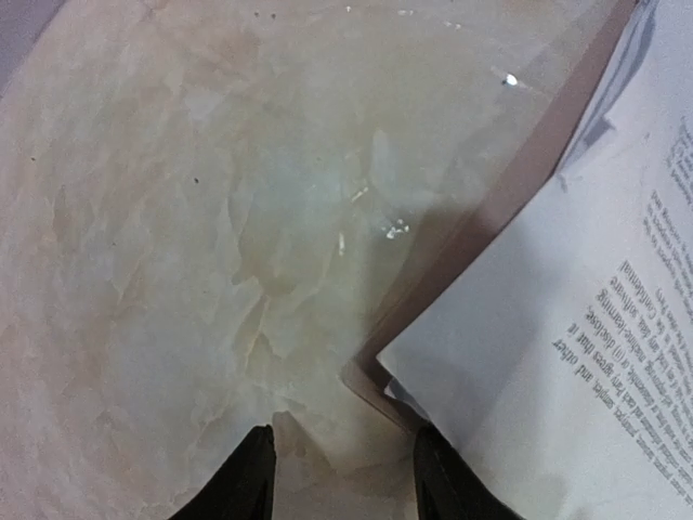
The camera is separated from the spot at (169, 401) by 11.1 centimetres.
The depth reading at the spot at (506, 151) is 9.3 centimetres.
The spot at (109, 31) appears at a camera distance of 12.5 centimetres.
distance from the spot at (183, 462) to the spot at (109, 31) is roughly 18.4 centimetres
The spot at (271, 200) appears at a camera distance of 10.5 centimetres.
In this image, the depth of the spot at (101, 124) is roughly 12.2 centimetres.
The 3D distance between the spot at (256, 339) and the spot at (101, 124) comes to 10.8 centimetres.
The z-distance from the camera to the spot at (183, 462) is 10.9 centimetres.
